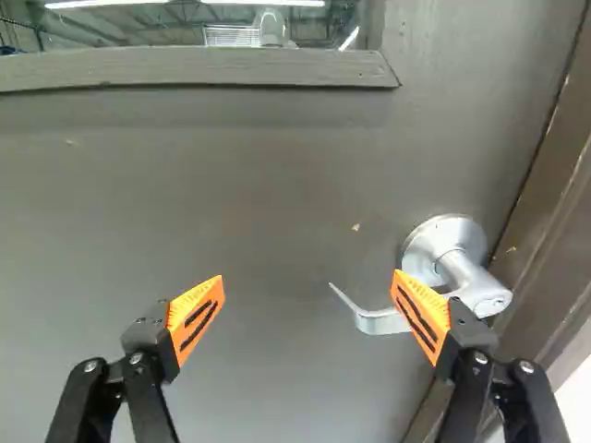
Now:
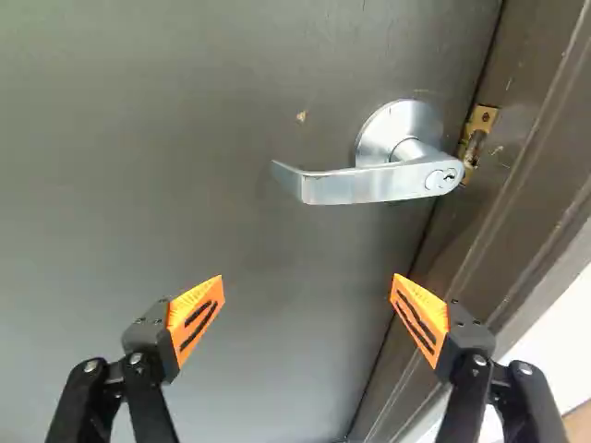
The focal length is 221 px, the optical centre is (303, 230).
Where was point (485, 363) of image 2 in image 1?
on the gripper
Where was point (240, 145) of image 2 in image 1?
[305, 244]
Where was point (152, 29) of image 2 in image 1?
[258, 176]
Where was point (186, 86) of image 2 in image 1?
[273, 209]
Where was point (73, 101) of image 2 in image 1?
[193, 218]
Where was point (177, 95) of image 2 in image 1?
[266, 214]
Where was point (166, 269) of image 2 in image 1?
[231, 330]
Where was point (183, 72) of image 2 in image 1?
[273, 201]
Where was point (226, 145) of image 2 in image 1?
[295, 244]
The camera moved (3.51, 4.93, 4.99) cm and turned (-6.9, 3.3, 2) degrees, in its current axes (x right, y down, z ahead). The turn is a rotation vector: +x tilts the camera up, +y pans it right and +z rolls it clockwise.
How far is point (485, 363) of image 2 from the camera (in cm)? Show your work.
Match in image 1: it moves with the camera, so can't triangulate
Depth ≈ 10.4 cm
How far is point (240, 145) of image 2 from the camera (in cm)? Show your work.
Match in image 1: (305, 244)
Lens distortion: small
With the camera's turn undone = (305, 244) rotated by (6.9, -3.3, -2) degrees = (292, 217)
Disparity in y = 217 - 145 = 72 px
Pixels from centre = 217 - 230 = -13 px
Depth = (focal length * move down - pixels from centre * move ahead) / disparity = (221 * 4.93 - (-13) * 4.99) / 72 = (1089.53 - (-64.87)) / 72 = 1154.4 / 72 = 16.0 cm
